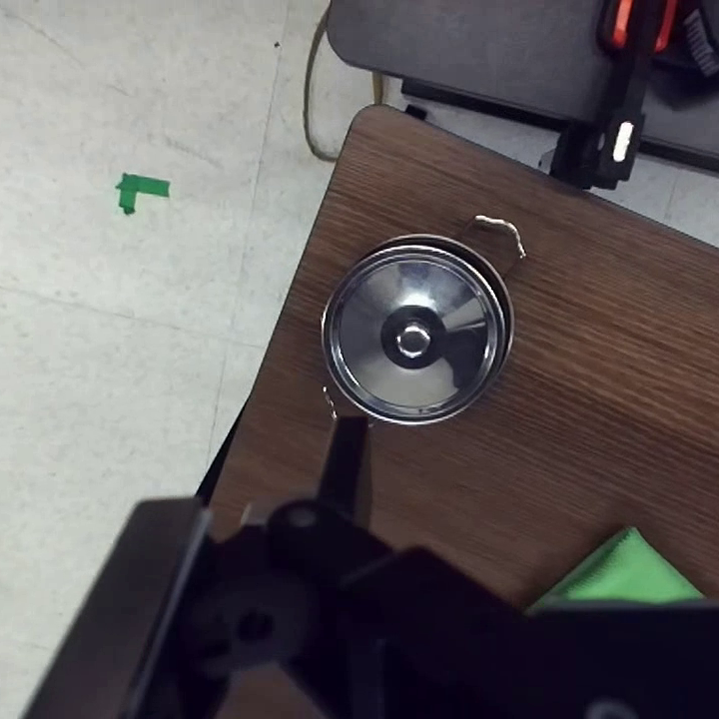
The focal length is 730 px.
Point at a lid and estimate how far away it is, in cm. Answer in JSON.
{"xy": [378, 364], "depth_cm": 37.9}
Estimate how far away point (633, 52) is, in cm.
34.8
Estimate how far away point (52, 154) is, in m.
1.12
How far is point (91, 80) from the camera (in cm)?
109.3
